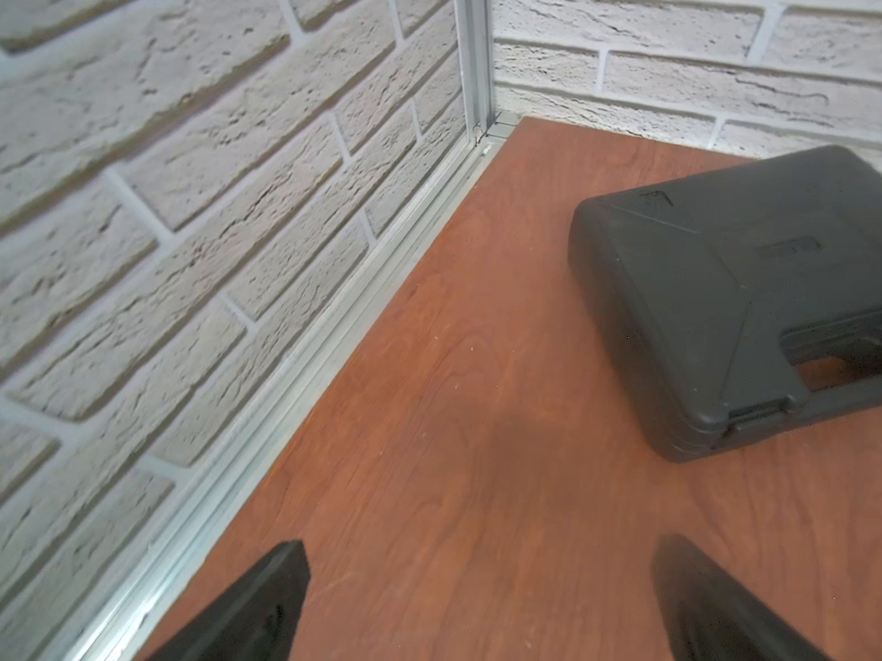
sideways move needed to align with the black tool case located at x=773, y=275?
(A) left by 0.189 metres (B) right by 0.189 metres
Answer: B
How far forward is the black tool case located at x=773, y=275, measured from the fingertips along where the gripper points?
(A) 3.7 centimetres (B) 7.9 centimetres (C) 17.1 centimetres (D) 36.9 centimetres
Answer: C
